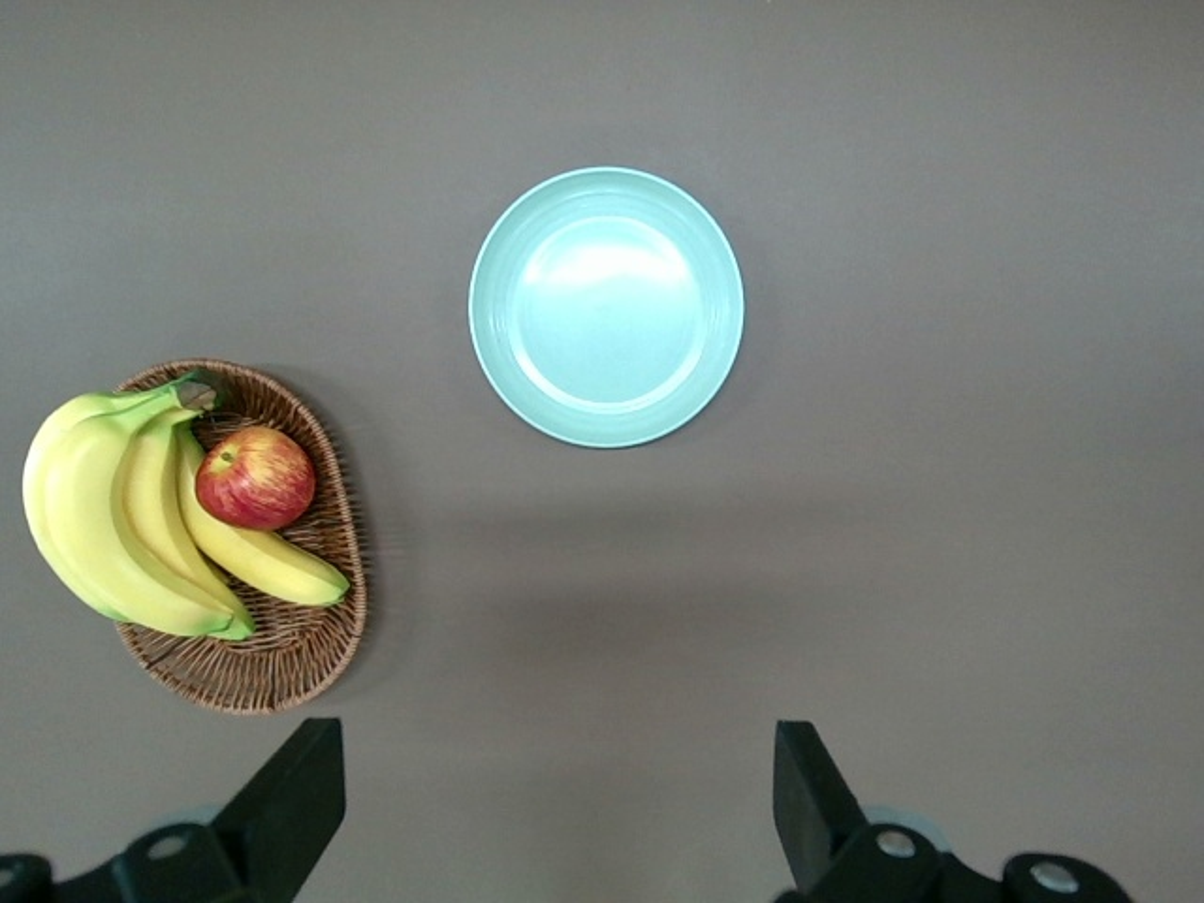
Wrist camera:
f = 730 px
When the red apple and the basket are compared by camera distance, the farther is the basket.
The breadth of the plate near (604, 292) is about 19.7 centimeters.
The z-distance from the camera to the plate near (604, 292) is 53.9 centimeters.
